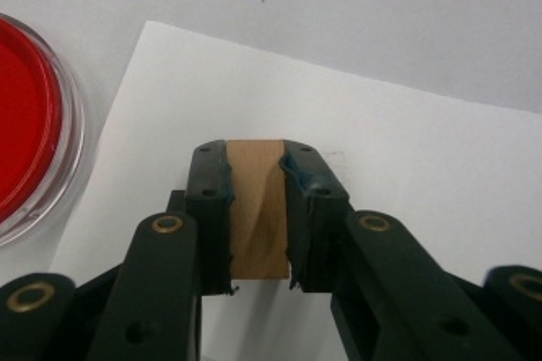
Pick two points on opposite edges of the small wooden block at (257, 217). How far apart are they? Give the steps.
True size ≈ 3.8 cm
Endpoints: (255, 141), (260, 279)
Size in the image = √((260 − 255)² + (279 − 141)²) = 138 px
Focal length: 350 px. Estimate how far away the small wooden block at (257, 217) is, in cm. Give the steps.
Distance from the camera = focal length × true size / size in the image = 350 × 3.8 / 138 = 9.6 cm
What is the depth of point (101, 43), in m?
0.124
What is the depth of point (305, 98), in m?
0.117
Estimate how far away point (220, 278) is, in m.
0.084
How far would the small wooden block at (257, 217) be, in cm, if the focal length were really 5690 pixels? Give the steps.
Distance from the camera = focal length × true size / size in the image = 5690 × 3.8 / 138 = 156.7 cm
